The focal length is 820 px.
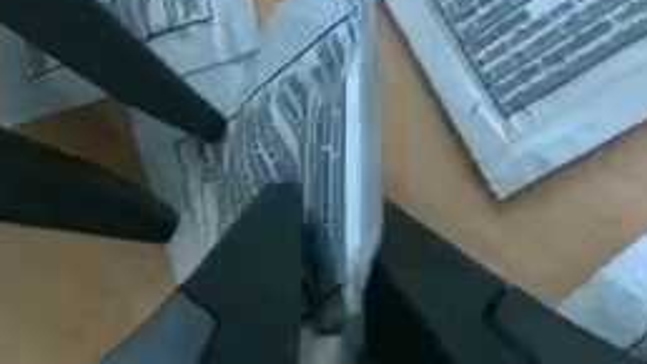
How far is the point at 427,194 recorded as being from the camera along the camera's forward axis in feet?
0.35

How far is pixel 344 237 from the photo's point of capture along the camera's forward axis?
96mm

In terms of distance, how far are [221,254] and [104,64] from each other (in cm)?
4.1

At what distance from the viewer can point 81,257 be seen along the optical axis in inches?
5.31

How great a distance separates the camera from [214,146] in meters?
0.12

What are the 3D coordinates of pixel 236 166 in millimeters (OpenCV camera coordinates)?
(-12, -2, 116)

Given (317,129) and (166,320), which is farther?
(317,129)

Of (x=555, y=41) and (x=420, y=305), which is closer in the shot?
(x=420, y=305)

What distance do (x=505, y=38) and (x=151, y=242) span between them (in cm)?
5.7

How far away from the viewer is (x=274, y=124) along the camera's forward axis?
0.366 ft

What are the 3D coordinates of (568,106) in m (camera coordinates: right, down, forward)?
(0.029, -0.009, 0.099)

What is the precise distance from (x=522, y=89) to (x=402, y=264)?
0.100ft

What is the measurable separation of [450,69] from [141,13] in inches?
2.06

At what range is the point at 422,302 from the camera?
0.08 meters

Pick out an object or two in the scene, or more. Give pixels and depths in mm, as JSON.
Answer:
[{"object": "ridge", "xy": [299, 106], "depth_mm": 109}]

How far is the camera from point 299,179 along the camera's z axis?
0.11 m

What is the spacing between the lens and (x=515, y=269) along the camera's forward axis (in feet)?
0.34
